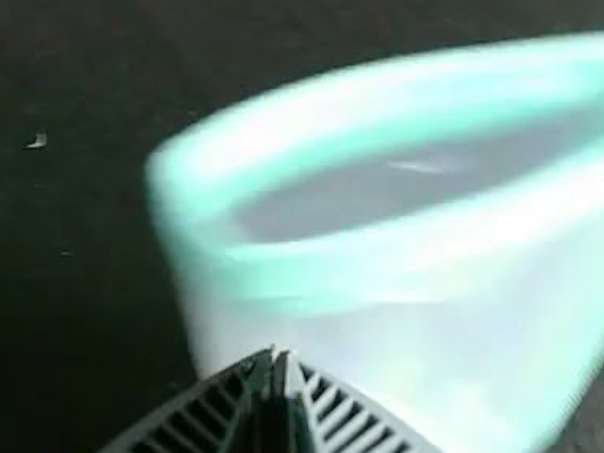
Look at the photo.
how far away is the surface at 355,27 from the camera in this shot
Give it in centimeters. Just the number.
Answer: 37.6
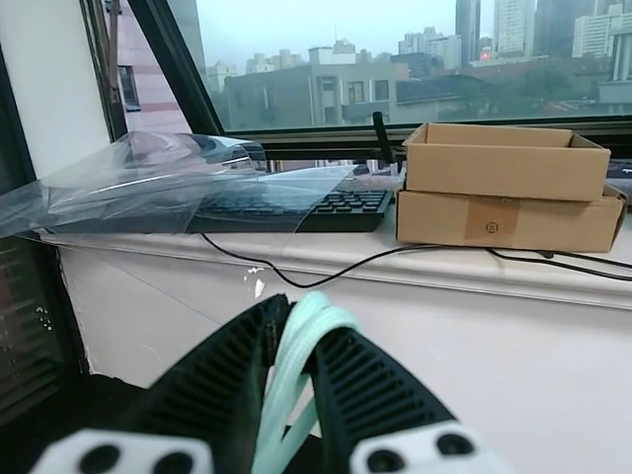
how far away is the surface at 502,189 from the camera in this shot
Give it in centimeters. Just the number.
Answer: 39.7
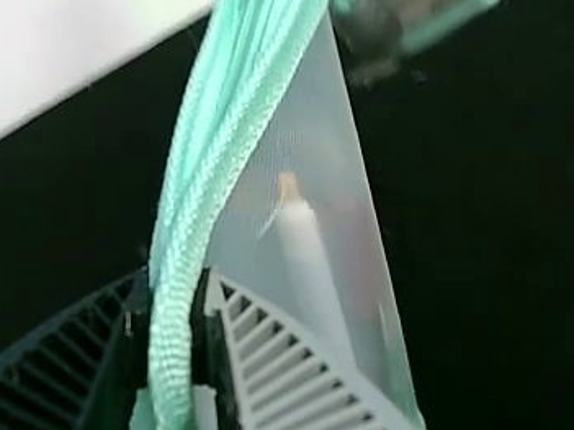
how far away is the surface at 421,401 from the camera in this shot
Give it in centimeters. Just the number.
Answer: 33.1
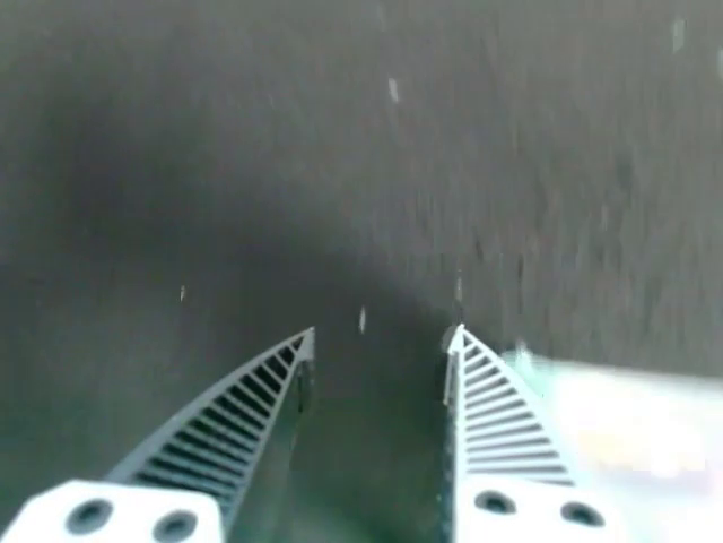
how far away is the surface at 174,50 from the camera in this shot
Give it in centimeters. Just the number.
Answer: 30.2
